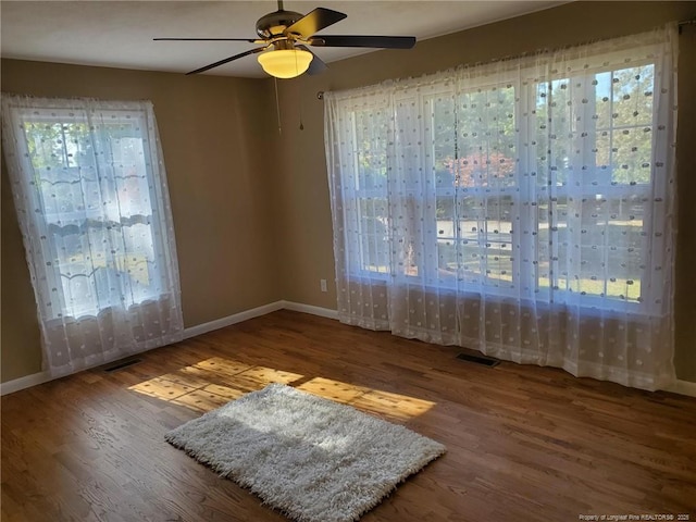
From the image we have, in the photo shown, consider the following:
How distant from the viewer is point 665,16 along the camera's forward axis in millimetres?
2682

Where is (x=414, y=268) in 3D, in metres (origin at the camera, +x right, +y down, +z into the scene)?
(0.56, 0.06, 4.05)

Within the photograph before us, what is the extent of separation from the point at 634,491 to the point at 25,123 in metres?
4.33

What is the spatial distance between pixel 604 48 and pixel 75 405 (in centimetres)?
408

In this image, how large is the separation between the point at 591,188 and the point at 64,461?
11.3 ft

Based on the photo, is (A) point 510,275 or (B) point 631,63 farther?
(A) point 510,275

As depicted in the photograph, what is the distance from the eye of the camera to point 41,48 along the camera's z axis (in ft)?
10.6

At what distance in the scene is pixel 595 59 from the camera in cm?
289

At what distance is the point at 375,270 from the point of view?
4.36m

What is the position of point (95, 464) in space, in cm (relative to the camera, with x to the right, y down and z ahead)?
(-136, 109, 259)

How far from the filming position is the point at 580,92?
2.95m

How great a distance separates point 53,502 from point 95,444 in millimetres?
514

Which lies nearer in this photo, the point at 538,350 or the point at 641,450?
the point at 641,450

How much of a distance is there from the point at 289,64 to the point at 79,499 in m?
2.25

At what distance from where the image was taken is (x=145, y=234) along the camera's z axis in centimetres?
419

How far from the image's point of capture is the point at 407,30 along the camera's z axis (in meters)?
3.41

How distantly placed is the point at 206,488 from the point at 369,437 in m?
0.87

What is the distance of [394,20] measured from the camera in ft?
10.2

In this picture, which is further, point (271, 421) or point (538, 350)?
point (538, 350)

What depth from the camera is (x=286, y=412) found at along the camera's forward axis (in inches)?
117

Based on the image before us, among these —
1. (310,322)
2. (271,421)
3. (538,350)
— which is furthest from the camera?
(310,322)

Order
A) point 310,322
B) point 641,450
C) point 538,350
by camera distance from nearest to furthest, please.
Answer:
1. point 641,450
2. point 538,350
3. point 310,322

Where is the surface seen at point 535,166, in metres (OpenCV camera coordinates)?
(1.25, -0.63, 3.21)
